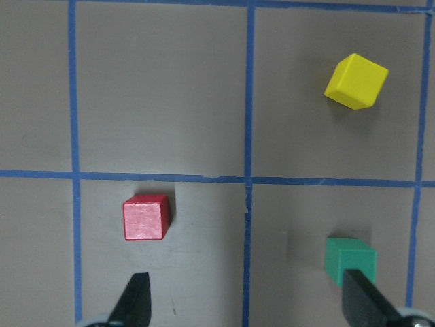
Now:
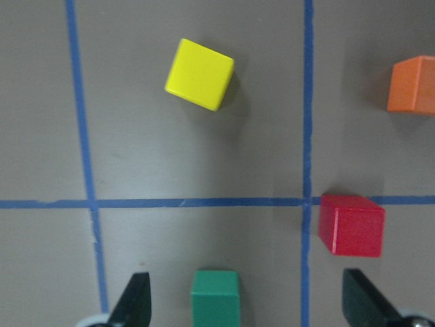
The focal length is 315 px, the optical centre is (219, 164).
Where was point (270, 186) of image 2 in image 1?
[391, 170]
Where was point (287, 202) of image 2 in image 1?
[403, 184]
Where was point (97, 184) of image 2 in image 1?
[254, 164]
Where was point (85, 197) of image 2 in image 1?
[243, 175]
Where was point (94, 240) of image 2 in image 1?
[246, 211]
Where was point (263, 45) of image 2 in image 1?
[393, 63]
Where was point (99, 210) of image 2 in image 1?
[253, 185]
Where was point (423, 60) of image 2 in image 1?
out of view
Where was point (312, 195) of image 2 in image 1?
[422, 179]
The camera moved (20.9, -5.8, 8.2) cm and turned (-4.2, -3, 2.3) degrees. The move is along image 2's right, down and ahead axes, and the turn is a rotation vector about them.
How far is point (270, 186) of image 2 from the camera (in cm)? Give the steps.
In image 1: (391, 170)
Lens distortion: small
Without the rotation = (391, 170) rotated by (4.2, 3, -2.3) degrees = (413, 139)
Shift in x = 413 − 270 = 143 px
Pixels from centre = 413 − 219 = 194 px
Depth = (focal length × move right − pixels from centre × move ahead) ÷ shift = (315 × 20.9 − 194 × 8.2) ÷ 143 = (6583.5 − 1590.8) ÷ 143 = 4992.7 ÷ 143 = 34.9 cm
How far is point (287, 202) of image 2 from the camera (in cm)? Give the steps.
In image 1: (403, 184)
Lens distortion: small
Without the rotation = (403, 184) rotated by (4.2, 3, -2.3) degrees = (426, 153)
Shift in x = 426 − 287 = 139 px
Pixels from centre = 426 − 219 = 207 px
Depth = (focal length × move right − pixels from centre × move ahead) ÷ shift = (315 × 20.9 − 207 × 8.2) ÷ 139 = (6583.5 − 1697.4) ÷ 139 = 4886.1 ÷ 139 = 35.2 cm
